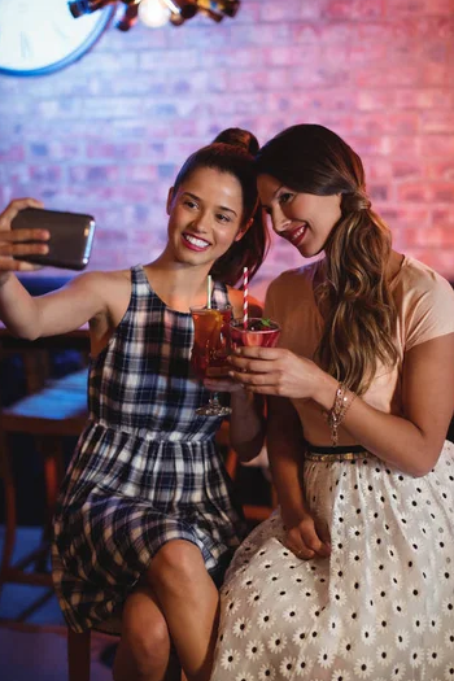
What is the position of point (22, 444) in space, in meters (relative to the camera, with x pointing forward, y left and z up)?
(4.19, 1.10, -0.56)

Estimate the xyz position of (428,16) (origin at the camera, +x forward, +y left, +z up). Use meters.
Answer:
(3.84, -0.99, 1.60)

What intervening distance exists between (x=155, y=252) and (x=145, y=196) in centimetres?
31

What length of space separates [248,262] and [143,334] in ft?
1.41

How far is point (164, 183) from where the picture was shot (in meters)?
4.23

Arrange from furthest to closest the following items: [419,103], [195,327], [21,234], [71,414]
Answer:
[419,103] > [71,414] > [195,327] > [21,234]

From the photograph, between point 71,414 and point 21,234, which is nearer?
point 21,234

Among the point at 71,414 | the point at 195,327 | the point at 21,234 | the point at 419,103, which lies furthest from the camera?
the point at 419,103

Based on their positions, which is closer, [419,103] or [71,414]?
[71,414]

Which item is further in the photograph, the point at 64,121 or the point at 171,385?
the point at 64,121

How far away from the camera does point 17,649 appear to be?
9.65ft

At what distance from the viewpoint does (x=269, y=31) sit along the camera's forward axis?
4.01 m

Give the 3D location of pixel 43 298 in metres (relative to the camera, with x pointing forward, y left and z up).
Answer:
(1.80, 0.42, 0.10)

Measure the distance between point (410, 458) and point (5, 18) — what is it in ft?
11.5

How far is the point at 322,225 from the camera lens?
1.84 meters

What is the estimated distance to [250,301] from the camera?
7.22 feet

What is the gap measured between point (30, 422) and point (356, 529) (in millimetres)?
1708

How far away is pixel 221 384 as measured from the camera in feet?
6.04

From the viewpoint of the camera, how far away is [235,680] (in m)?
1.52

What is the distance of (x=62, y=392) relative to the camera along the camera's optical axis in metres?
3.34

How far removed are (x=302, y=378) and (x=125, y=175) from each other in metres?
2.86

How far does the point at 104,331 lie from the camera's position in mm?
2039

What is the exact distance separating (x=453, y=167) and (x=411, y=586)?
2850 mm
